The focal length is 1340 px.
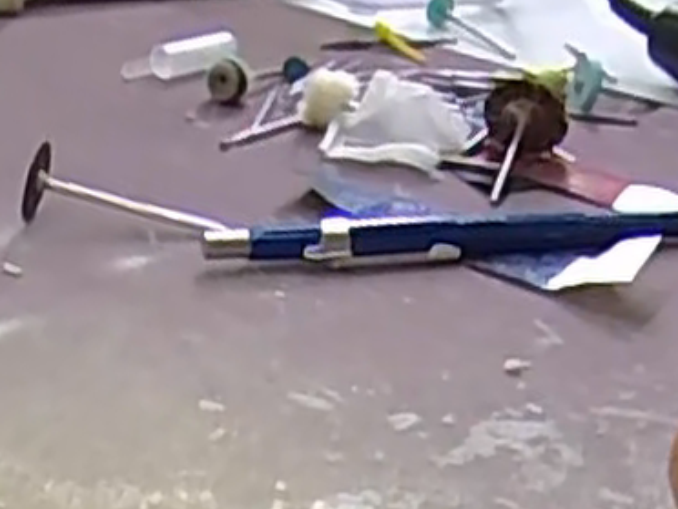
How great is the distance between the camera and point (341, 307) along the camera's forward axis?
29.2 centimetres

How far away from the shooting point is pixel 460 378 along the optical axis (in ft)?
0.872

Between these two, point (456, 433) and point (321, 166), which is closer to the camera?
point (456, 433)

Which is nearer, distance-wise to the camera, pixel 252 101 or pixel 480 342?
pixel 480 342

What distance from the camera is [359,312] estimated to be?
11.40 inches

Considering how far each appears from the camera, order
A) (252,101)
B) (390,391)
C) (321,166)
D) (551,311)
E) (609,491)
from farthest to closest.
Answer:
1. (252,101)
2. (321,166)
3. (551,311)
4. (390,391)
5. (609,491)

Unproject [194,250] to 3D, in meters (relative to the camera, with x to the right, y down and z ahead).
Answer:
(-0.033, -0.001, 0.309)

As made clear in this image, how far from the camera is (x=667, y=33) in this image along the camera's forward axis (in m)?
0.455

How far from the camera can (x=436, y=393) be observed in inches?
10.23

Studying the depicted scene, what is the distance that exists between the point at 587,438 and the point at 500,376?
25 millimetres

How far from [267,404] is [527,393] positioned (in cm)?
5.1

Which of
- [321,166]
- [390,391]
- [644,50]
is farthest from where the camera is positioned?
[644,50]

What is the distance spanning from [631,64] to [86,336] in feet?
0.860

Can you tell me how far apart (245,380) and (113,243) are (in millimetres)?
68

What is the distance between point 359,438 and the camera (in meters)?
0.244

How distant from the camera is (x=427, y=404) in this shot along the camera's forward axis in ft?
0.840

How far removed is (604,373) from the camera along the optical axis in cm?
27.2

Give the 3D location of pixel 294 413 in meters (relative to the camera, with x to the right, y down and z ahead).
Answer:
(-0.008, 0.030, 0.251)

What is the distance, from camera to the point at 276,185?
351 mm

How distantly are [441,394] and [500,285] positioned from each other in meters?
0.053

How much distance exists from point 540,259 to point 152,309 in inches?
3.67

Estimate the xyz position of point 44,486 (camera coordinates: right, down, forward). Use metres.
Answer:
(-0.049, 0.038, 0.227)
